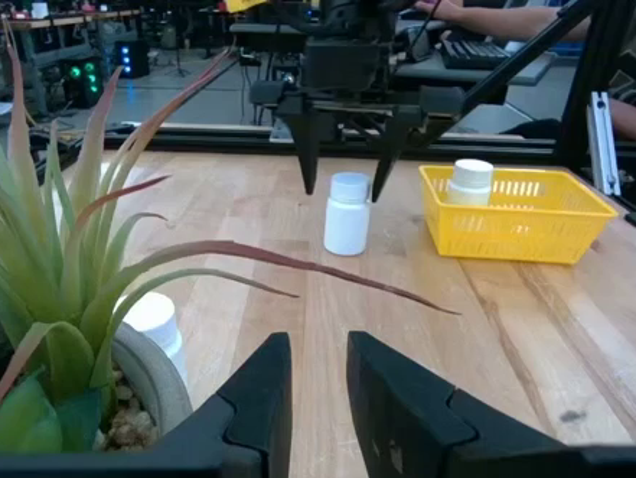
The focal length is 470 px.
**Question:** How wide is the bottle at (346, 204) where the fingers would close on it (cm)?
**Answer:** around 3.9 cm

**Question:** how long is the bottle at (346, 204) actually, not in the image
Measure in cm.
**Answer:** around 7.7 cm

